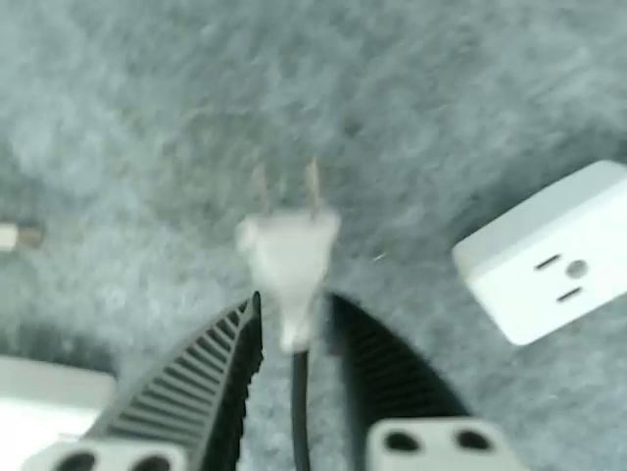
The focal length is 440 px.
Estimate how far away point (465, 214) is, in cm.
13.2
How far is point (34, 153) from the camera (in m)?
0.127
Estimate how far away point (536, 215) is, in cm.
11.8
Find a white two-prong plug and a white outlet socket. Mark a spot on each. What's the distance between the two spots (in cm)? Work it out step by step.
White two-prong plug: at (287, 252), depth: about 11.4 cm
White outlet socket: at (549, 256), depth: about 11.3 cm
Gap across the image: about 6.7 cm
Depth gap = 11.4 - 11.3 = 0.1 cm
Distance = sqrt(gap across the image^2 + depth gap^2) = sqrt(6.7^2 + 0.1^2) = 6.7 cm
